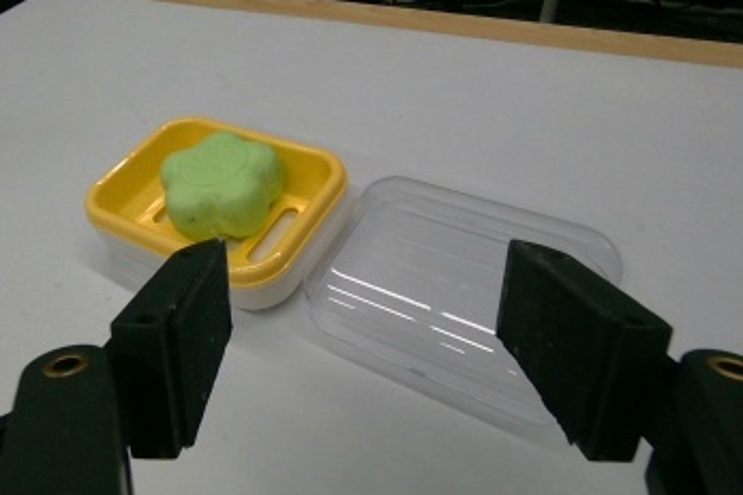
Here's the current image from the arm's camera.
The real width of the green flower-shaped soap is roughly 5.9 centimeters.
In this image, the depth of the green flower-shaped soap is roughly 23.5 centimeters.
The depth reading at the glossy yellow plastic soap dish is 21.0 centimeters.
